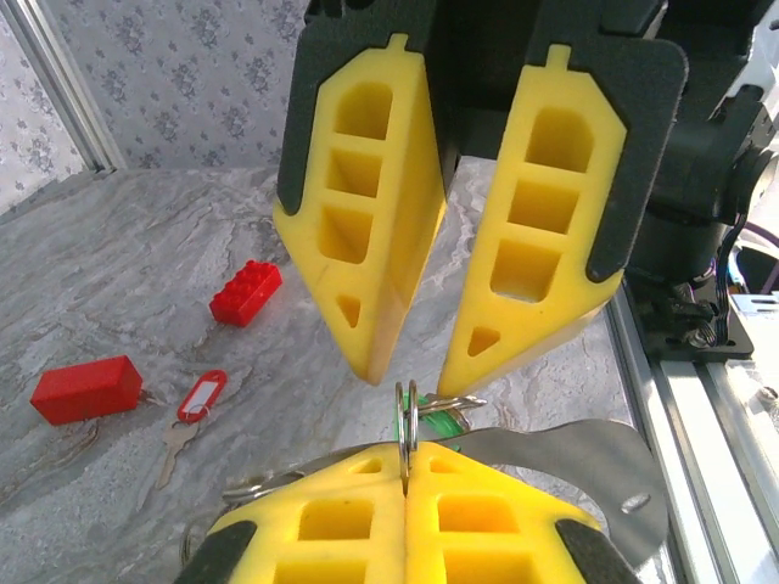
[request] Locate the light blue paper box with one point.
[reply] not in this picture
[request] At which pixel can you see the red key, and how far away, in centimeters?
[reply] (201, 398), 34.7 cm
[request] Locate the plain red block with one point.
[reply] (87, 388)
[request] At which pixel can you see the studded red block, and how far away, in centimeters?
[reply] (246, 292), 40.9 cm
